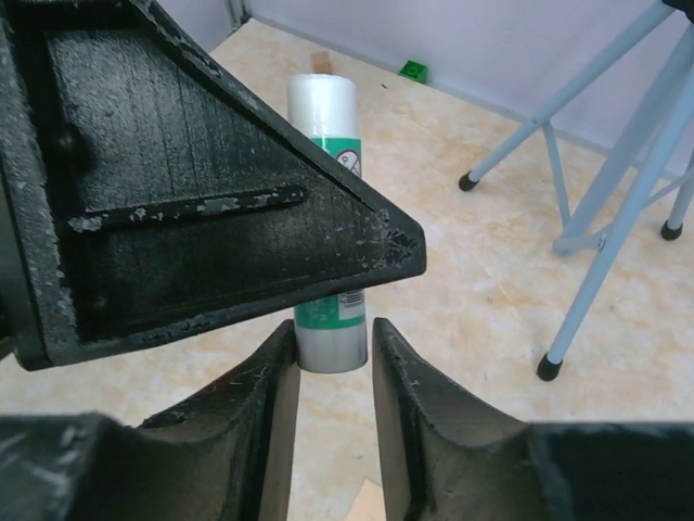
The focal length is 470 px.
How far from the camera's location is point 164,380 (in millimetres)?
466

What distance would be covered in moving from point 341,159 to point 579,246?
1.154 ft

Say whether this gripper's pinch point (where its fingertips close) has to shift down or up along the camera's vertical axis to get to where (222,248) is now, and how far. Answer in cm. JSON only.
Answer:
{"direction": "up", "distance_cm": 2.4}

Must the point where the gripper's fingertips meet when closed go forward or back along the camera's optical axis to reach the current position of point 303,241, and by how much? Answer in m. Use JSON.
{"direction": "back", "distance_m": 0.044}

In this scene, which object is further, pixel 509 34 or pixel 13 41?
pixel 509 34

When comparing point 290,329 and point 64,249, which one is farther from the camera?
point 290,329

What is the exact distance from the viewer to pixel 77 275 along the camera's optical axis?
0.083 m

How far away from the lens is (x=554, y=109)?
40.0 centimetres

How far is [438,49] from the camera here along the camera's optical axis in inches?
26.15

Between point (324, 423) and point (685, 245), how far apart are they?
44.4cm

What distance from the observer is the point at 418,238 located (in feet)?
0.378

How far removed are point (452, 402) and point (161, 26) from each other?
0.279ft

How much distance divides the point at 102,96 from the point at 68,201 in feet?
0.070

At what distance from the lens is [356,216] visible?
0.358 ft

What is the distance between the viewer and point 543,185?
574 mm

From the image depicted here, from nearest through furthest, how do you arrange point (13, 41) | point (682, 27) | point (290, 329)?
point (13, 41), point (290, 329), point (682, 27)

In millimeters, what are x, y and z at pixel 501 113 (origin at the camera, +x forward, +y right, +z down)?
(650, 215, -204)

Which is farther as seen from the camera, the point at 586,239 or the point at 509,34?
the point at 509,34

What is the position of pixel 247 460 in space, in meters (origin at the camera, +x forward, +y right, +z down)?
(0.063, -0.013, 0.027)

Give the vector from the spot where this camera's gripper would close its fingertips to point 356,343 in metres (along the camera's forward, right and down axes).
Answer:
(-0.027, 0.006, 0.000)

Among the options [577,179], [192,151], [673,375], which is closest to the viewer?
[192,151]

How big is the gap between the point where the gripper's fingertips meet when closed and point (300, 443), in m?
0.319

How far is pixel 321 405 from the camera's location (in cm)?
44.7

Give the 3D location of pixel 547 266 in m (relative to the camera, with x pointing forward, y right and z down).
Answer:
(0.515, 0.221, 0.007)

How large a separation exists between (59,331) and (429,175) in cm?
54.7

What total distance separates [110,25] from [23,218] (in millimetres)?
39

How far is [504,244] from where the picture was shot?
0.532 m
